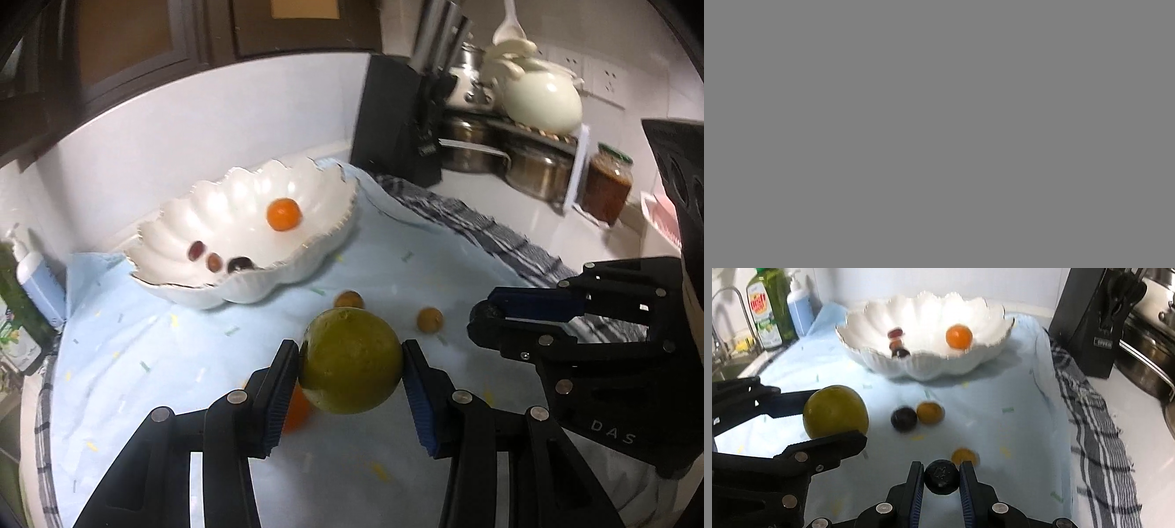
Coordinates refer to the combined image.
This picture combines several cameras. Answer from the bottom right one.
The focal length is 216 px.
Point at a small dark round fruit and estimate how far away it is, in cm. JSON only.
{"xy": [941, 477], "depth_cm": 11.3}
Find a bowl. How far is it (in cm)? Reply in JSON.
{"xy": [965, 365], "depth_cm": 24.9}
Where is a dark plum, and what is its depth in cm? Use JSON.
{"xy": [903, 419], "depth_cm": 21.9}
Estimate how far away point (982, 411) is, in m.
0.242
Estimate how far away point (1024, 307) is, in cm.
41.8
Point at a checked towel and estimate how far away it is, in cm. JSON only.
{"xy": [1101, 448], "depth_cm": 20.0}
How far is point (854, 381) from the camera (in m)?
0.293
